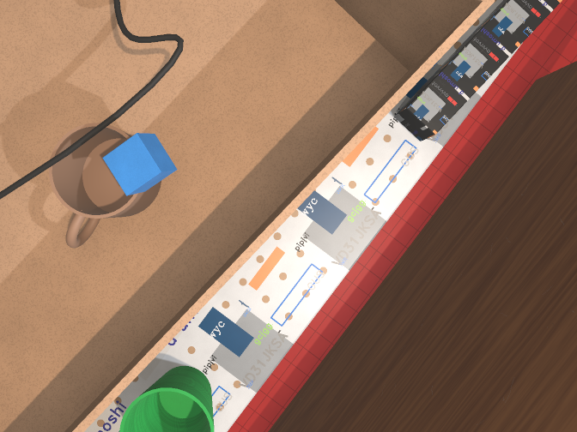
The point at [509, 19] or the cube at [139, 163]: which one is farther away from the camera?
the point at [509, 19]
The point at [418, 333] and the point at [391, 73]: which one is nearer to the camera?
the point at [391, 73]
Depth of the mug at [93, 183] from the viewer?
0.488 m
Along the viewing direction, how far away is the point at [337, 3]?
0.504 m
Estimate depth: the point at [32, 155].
0.487 m
